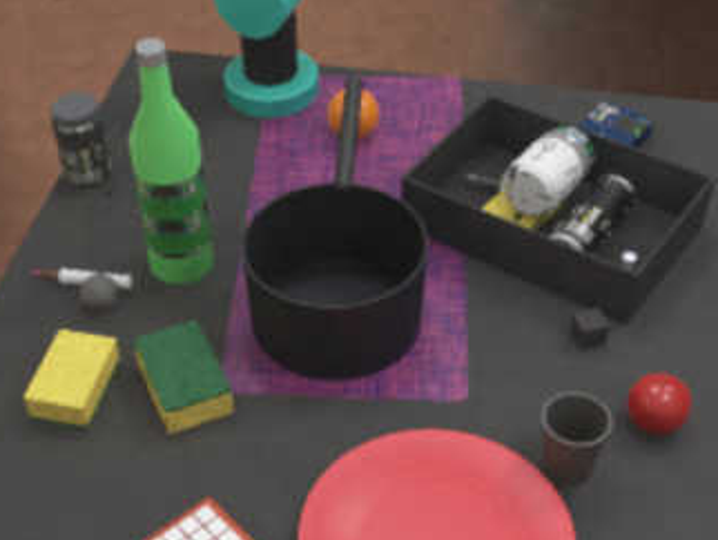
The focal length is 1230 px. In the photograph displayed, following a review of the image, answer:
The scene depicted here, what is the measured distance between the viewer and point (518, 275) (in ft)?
4.751

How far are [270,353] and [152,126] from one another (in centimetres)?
27.7

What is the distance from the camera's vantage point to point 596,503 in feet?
3.994

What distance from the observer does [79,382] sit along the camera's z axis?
1.284 meters

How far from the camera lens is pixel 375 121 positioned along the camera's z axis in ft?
5.321

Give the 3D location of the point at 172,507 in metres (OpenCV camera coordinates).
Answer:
(-0.186, 0.237, 1.212)

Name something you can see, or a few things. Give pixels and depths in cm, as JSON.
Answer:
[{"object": "jar", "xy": [547, 170], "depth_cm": 143.3}, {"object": "sponge", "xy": [183, 375], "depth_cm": 129.0}, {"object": "bottle", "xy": [168, 175], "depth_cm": 133.7}]

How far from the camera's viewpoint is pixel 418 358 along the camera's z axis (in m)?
1.359

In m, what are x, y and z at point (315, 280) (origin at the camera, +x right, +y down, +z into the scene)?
(-0.051, 0.012, 1.445)

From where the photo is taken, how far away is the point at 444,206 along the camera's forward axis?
4.766 feet

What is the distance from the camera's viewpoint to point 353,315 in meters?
1.265

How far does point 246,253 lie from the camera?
134.3cm
